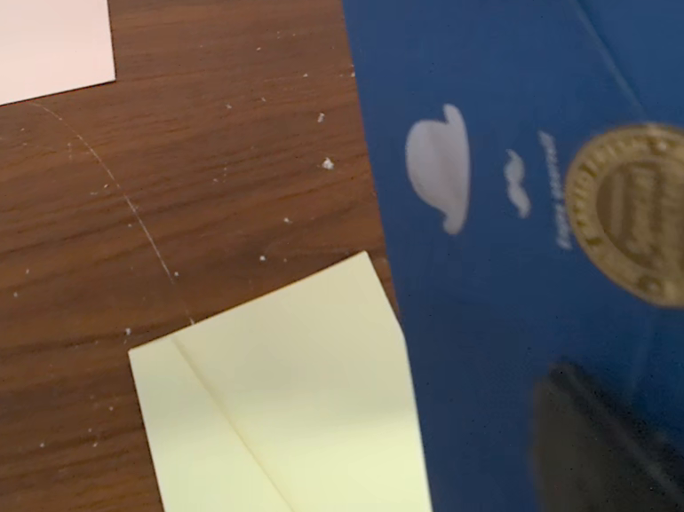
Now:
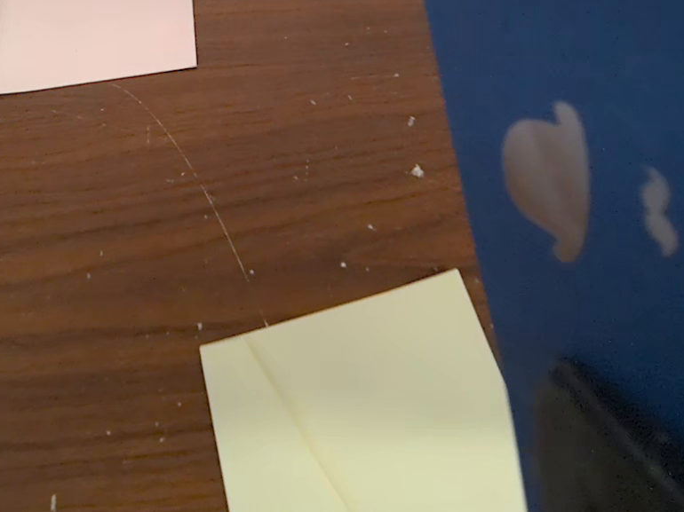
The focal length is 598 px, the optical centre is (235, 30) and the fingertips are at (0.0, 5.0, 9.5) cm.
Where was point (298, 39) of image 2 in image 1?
[212, 47]
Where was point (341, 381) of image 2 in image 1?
[265, 366]
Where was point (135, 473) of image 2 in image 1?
[70, 480]
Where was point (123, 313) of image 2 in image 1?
[52, 327]
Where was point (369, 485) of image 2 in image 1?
[292, 462]
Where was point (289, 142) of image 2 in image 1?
[207, 146]
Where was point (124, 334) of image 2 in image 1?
[53, 347]
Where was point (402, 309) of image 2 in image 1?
[318, 293]
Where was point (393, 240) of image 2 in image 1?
[307, 230]
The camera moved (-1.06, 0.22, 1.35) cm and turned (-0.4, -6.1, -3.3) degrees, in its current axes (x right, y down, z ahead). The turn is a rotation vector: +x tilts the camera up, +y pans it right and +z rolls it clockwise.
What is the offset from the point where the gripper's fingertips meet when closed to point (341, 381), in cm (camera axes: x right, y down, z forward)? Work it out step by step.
In image 1: (265, 366)
Lens distortion: small
Corrected for the turn = (265, 366) rotated by (0.4, 6.1, 3.3) degrees = (310, 367)
Parallax in x = 310 − 341 = -31 px
Pixels from centre = 310 − 235 = 75 px
Depth = (focal length × move right − pixels from centre × move ahead) ÷ parallax = (598 × (-1.06) − 75 × 1.35) ÷ (-31) = (-633.88 − 101.25) ÷ (-31) = -735.13 ÷ (-31) = 23.7 cm
Right of the camera ≈ 4.2 cm
Down from the camera ≈ 12.9 cm
From the fingertips = (right, down, depth) − fingertips = (4.2, 12.9, 23.7) − (0.0, 5.0, 9.5) = (4.2, 7.9, 14.2) cm
Between the fingers? no
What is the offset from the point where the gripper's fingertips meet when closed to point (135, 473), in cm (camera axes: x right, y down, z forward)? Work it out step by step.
In image 1: (70, 480)
Lens distortion: small, but non-square pixels can throw off triangulation
Estimated depth ≈ 22.1 cm
Right of the camera ≈ -3.7 cm
Down from the camera ≈ 15.3 cm
From the fingertips = (right, down, depth) − fingertips = (-3.7, 15.3, 22.1) − (0.0, 5.0, 9.5) = (-3.7, 10.3, 12.6) cm
Between the fingers? no
